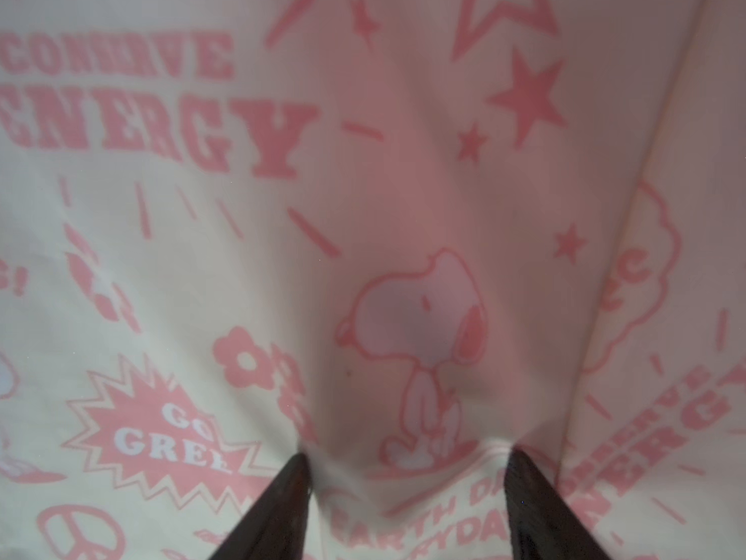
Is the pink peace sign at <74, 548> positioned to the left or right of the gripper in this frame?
left

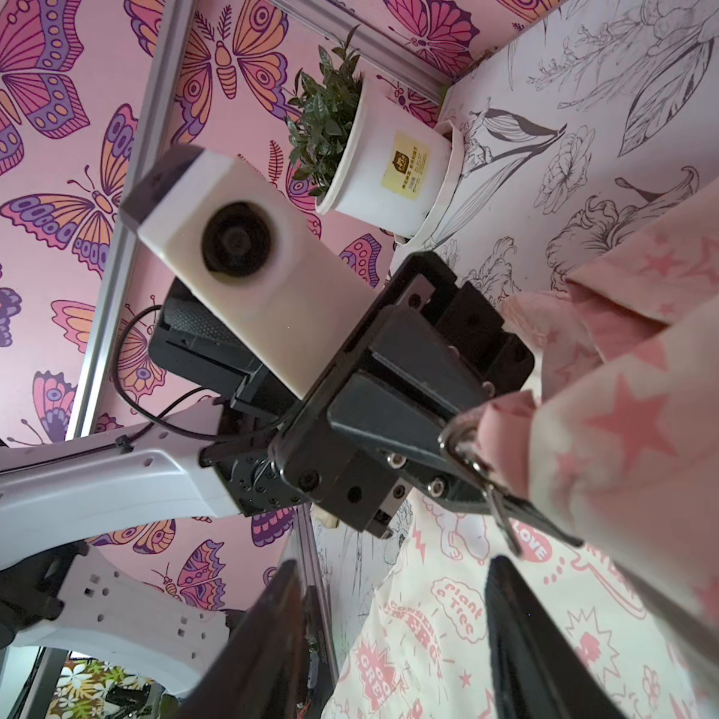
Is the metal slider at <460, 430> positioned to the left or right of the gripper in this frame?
right

